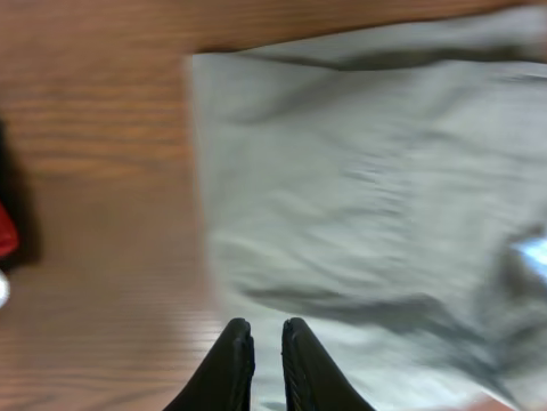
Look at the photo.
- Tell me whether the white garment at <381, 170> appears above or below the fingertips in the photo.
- Above
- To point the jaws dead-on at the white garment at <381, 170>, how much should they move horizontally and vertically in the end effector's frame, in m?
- 0.091 m right, then 0.033 m down
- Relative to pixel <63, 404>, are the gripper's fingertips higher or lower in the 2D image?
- Higher
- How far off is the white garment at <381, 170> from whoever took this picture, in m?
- ~0.297 m
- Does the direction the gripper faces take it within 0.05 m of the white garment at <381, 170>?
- Nope
